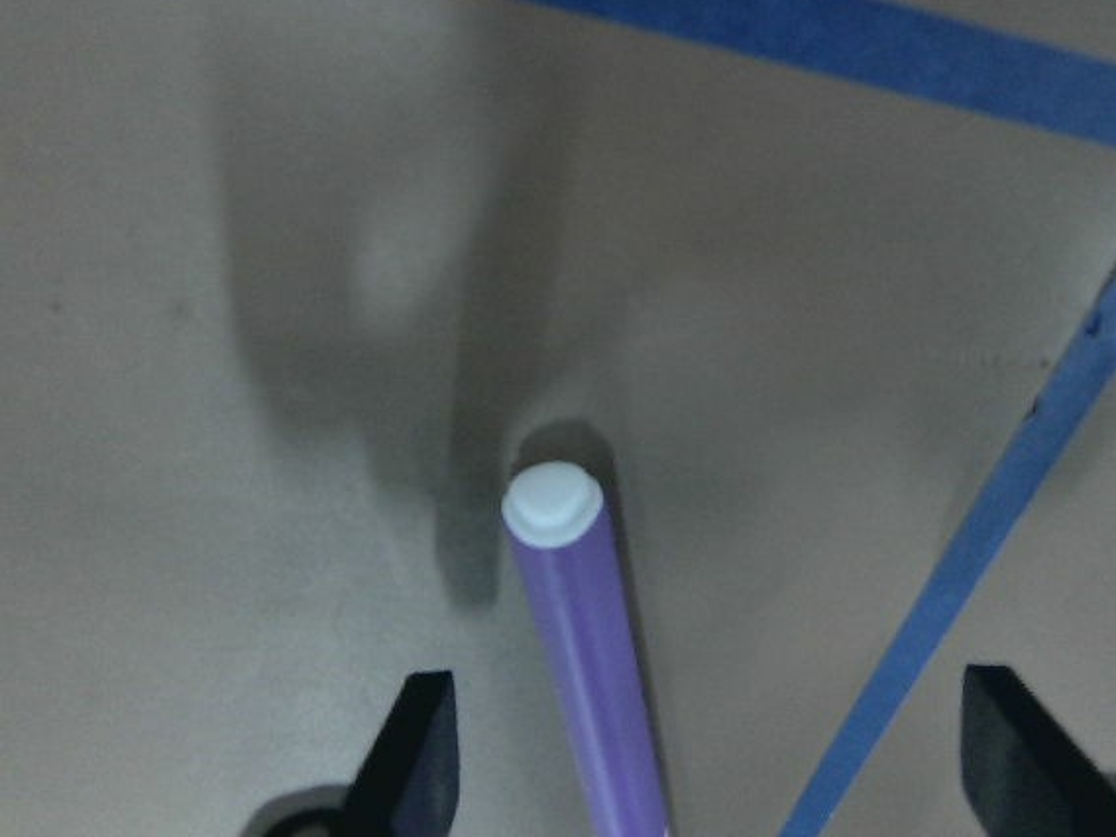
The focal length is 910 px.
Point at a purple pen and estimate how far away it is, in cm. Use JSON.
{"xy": [557, 513], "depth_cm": 13.6}
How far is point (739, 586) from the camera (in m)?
0.164
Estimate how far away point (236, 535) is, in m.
0.145
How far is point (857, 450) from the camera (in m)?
0.149
